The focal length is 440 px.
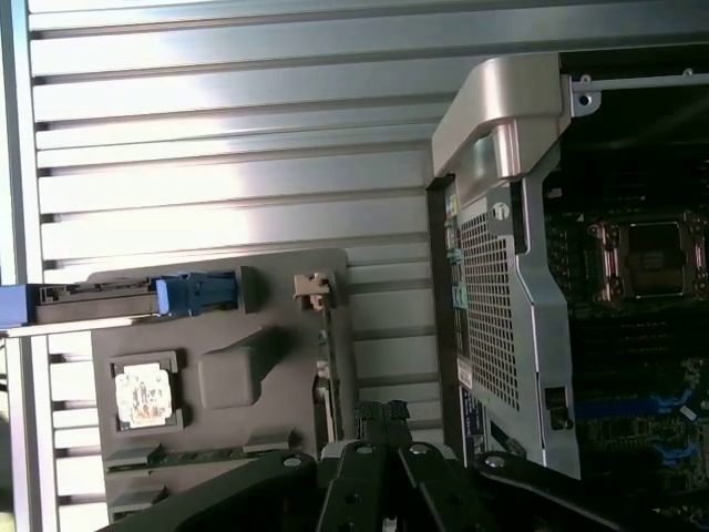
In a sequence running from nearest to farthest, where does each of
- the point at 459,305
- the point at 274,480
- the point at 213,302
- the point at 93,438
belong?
the point at 274,480
the point at 213,302
the point at 459,305
the point at 93,438

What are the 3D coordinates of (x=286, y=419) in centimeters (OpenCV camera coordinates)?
(-5.5, 12.2, 35.8)

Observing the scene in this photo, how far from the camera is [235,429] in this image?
35.8cm

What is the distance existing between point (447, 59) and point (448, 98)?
0.03 meters

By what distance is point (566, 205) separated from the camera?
13.94 inches

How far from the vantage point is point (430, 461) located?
100 mm

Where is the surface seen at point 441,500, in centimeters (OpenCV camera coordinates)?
(1.7, 4.3, 8.1)

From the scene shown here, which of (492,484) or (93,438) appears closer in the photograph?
(492,484)

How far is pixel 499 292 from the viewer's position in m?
0.24

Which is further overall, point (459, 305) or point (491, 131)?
point (459, 305)

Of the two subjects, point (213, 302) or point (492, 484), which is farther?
point (213, 302)

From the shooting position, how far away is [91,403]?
0.37 m

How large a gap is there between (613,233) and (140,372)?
396 millimetres

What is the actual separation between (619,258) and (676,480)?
186 mm

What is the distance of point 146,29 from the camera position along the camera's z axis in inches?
14.70

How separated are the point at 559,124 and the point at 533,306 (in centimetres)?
8.8

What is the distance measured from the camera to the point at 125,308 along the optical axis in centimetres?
21.4

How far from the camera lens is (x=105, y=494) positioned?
36.5 centimetres

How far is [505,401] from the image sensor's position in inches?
9.76

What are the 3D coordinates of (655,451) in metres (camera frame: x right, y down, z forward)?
(0.245, 0.146, 0.350)

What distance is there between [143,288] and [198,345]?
0.511 feet

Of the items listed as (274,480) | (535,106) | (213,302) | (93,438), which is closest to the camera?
(274,480)

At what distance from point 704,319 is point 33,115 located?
0.59 meters
